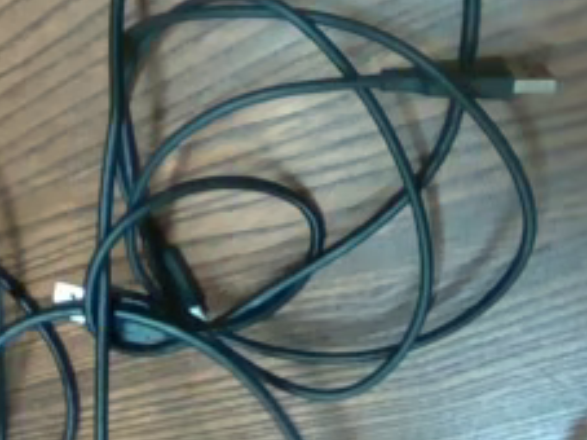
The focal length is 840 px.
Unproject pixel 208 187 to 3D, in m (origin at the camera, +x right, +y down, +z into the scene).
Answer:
(-0.030, -0.011, 0.293)

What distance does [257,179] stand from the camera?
288 millimetres

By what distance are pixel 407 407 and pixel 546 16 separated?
0.461 ft

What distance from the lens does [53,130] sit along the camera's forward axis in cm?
30.4

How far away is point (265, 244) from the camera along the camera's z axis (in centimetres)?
29.7

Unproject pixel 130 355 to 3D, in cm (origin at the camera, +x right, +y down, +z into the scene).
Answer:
(-6.4, 5.3, 32.6)

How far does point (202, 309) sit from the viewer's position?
0.310m

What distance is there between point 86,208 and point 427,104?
131 millimetres

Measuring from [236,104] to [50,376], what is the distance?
146 mm

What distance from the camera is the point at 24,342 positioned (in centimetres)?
33.9

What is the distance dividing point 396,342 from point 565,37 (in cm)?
10.9

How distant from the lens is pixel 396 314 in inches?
11.52

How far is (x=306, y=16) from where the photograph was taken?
0.262 meters

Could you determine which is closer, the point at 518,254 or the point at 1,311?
the point at 518,254

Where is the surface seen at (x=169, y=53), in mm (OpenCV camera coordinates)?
(-43, -57, 283)

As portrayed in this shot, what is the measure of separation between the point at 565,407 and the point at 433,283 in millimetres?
61

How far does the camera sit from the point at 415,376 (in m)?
0.298

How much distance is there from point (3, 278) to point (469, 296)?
0.592ft

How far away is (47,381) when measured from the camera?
34.2cm
